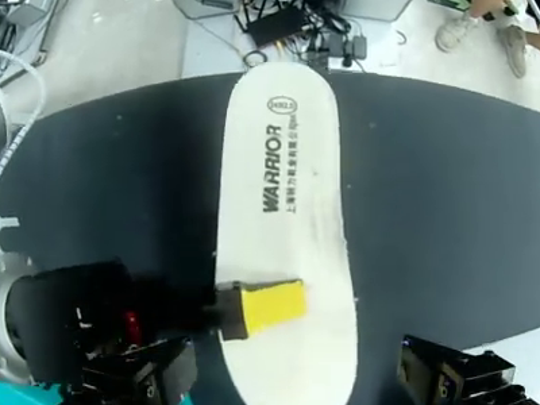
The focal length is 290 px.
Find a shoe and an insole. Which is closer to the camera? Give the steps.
Shoe: at (454, 31), depth ≈ 82.6 cm
Insole: at (292, 370), depth ≈ 16.4 cm
Compare the depths: 16.4 < 82.6
Closer to the camera: insole
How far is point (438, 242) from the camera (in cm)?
32.8
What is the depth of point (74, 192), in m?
0.305
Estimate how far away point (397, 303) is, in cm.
34.5
